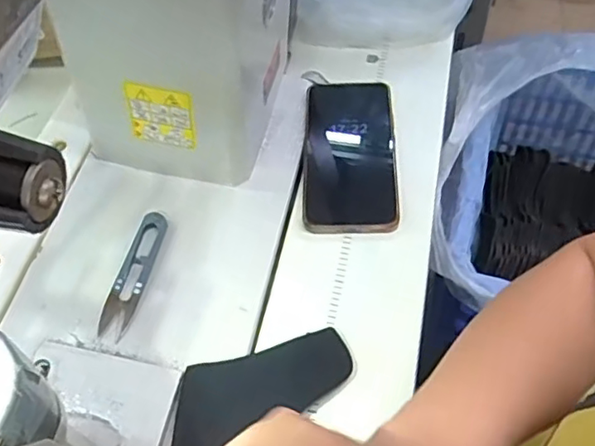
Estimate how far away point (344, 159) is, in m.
0.497
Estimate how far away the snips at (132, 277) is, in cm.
44.2
